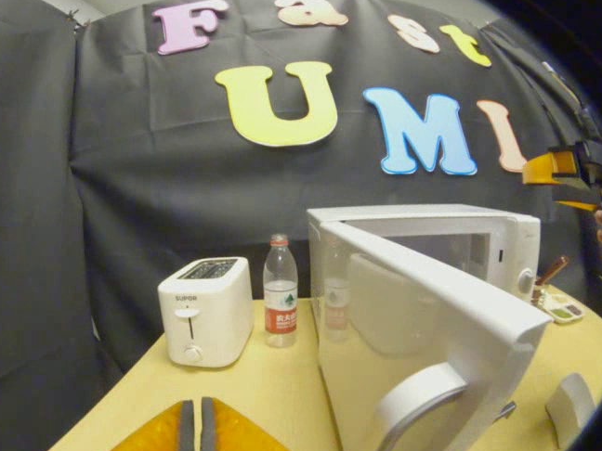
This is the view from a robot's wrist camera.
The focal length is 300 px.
Distance (pixel (237, 264), pixel (267, 138)) (inches) = 17
pixel (198, 123) camera depth (inches) = 30
measured depth of pixel (417, 151) (inches) = 34
pixel (91, 376) camera distance (inches) = 24
